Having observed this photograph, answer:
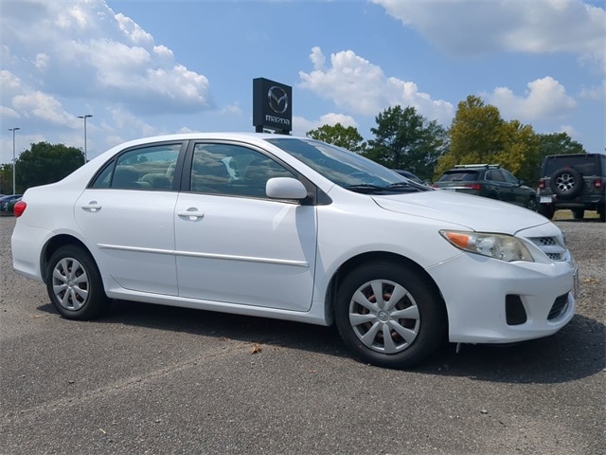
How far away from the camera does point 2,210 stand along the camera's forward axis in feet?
119

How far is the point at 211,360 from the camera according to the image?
3.89m

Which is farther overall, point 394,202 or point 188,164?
point 188,164

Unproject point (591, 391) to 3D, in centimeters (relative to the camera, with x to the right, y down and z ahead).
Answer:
(168, 96, 326)

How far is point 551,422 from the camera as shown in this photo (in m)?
2.89

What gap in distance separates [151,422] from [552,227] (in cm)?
294

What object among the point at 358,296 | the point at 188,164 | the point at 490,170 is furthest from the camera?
the point at 490,170

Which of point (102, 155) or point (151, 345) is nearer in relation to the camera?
point (151, 345)

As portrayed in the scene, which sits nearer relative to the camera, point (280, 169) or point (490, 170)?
point (280, 169)

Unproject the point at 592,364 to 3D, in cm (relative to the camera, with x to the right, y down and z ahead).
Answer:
(191, 90, 369)

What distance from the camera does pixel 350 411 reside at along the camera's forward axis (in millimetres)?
3035

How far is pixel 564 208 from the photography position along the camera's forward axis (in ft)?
47.6

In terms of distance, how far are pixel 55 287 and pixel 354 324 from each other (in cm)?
297

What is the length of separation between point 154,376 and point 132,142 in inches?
93.8

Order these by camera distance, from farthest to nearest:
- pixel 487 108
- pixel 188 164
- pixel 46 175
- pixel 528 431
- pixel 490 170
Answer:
pixel 46 175 → pixel 487 108 → pixel 490 170 → pixel 188 164 → pixel 528 431

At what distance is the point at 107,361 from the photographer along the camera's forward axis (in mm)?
3928

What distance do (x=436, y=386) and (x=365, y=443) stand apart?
0.85 meters

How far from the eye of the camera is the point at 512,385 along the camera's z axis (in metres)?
3.38

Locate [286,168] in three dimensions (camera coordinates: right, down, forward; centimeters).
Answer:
(-12, -45, 421)

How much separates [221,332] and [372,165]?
1944 millimetres

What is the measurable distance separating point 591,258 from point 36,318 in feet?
22.2

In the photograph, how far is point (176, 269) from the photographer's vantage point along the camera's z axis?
14.7 feet

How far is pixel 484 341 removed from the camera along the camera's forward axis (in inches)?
137
